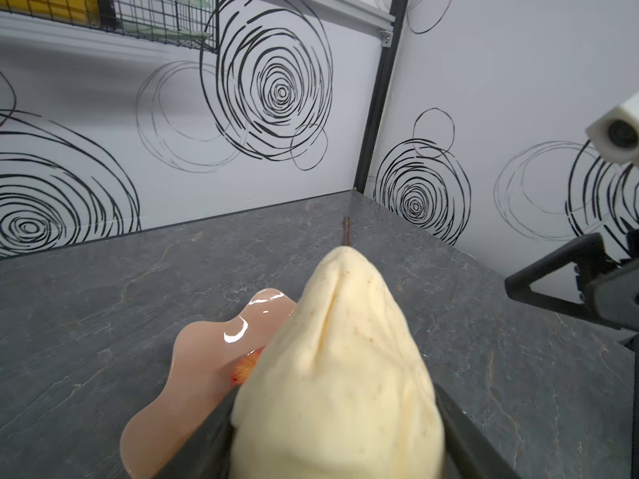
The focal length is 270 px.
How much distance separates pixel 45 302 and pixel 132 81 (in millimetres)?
337

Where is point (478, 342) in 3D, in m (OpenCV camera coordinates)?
(0.253, 0.153, 0.405)

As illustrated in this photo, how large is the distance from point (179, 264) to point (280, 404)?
0.461 metres

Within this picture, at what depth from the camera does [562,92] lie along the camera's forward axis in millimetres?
480

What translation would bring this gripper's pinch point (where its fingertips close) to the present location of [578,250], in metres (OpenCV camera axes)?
(0.191, -0.045, 0.096)

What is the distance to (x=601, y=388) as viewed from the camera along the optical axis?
0.361m

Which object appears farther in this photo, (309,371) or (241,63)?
(241,63)

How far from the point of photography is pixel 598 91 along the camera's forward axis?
44.4 cm

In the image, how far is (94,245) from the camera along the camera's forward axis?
0.475 metres

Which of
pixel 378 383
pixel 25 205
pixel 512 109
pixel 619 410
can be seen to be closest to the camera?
pixel 378 383

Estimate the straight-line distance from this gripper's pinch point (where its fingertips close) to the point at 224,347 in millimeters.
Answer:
245

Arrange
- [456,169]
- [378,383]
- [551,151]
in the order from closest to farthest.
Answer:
[378,383]
[551,151]
[456,169]

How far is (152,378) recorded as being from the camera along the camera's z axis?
307 millimetres

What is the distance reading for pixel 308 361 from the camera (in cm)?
6.5

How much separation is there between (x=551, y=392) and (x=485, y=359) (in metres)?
0.089

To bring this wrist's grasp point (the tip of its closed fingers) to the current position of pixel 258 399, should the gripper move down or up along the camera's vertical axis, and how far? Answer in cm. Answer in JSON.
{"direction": "up", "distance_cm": 1.7}

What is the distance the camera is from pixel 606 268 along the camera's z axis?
7.20 inches

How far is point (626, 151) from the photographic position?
156 millimetres

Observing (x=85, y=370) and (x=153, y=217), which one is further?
(x=153, y=217)

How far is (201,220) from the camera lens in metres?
0.594

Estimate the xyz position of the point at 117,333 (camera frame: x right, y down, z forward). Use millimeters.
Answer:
(-249, 108, 347)

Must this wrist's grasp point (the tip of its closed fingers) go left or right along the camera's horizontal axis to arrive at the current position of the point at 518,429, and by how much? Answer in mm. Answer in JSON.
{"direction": "right", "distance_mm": 235}

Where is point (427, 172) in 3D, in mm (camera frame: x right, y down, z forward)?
(303, -175, 727)

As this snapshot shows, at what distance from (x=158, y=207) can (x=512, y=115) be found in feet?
2.510

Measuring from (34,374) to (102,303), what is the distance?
97mm

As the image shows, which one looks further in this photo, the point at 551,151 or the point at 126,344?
the point at 551,151

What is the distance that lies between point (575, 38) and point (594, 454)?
2.011 ft
